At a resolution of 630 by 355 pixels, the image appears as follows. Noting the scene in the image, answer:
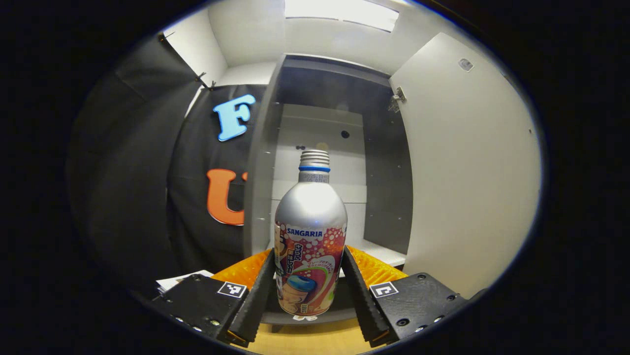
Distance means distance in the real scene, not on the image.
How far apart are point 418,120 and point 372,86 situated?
20.3 centimetres

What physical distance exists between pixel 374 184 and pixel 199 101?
112.0 centimetres

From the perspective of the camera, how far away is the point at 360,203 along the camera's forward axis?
0.54 m

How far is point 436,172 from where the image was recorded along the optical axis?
9.40 inches

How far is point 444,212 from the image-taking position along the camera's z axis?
20.8cm

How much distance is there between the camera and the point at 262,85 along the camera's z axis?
0.79 metres

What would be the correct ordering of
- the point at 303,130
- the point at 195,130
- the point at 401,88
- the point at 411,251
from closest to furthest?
the point at 411,251, the point at 401,88, the point at 303,130, the point at 195,130

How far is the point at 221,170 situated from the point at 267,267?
0.69 meters

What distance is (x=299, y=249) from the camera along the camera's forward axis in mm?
100

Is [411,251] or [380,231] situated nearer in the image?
[411,251]

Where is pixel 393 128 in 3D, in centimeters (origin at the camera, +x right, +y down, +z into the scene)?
(23.1, -16.3, 39.0)

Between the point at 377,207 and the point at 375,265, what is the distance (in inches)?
15.71

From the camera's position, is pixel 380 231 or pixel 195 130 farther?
pixel 195 130

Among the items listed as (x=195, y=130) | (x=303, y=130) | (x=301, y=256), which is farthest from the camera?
(x=195, y=130)

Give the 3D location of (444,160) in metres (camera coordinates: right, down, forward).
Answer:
(0.247, -0.039, 0.217)

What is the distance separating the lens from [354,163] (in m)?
0.57

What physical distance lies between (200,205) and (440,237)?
2.785 ft

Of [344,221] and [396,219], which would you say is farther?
[396,219]

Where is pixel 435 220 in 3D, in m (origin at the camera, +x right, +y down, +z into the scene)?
(0.236, 0.090, 0.225)

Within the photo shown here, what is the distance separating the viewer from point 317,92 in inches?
18.23

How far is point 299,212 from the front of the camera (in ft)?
0.34

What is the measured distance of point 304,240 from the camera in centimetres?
9.9

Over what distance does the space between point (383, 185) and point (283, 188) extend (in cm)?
31.7
